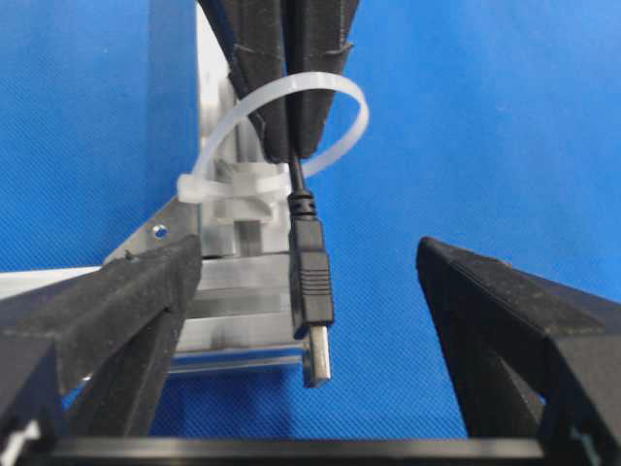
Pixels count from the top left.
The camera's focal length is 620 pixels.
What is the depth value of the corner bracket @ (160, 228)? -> 19.3 cm
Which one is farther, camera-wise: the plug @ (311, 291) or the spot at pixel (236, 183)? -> The spot at pixel (236, 183)
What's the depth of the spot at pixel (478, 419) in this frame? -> 12.2 cm
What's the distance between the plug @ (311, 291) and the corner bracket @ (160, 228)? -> 7.2 cm
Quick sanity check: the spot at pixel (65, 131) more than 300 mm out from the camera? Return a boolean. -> False
